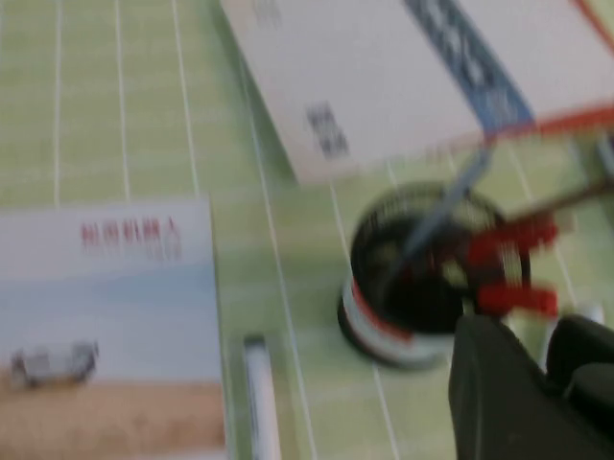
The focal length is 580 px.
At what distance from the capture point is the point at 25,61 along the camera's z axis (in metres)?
0.469

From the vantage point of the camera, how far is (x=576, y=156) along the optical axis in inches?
17.43

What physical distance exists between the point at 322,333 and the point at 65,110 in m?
0.261

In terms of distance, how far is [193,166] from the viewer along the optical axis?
42.6 cm

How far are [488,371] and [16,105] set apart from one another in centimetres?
45.0

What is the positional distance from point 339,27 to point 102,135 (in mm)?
208

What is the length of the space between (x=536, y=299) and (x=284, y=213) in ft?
0.643

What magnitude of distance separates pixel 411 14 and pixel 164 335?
326mm

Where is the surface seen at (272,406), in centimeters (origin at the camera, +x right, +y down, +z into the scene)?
(-1.7, 9.9, 34.0)

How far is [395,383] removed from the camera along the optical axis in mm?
358

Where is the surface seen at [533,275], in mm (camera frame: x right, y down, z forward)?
(158, 26, 398)

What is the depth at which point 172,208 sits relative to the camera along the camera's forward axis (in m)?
0.408

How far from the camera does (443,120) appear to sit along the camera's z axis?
1.416 ft

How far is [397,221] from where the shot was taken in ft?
1.044

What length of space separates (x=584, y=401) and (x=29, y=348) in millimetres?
338

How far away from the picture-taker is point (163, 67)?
1.545ft

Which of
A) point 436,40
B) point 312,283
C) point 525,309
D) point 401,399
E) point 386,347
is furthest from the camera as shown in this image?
point 436,40

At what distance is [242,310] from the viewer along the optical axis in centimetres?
37.6

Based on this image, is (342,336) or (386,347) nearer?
(386,347)

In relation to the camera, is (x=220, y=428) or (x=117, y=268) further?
(x=117, y=268)

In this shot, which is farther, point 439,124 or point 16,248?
point 439,124

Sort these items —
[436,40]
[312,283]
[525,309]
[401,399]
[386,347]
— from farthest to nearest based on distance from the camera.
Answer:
[436,40], [312,283], [401,399], [386,347], [525,309]

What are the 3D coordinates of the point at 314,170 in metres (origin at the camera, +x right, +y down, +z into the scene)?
(0.009, -0.048, 0.409)
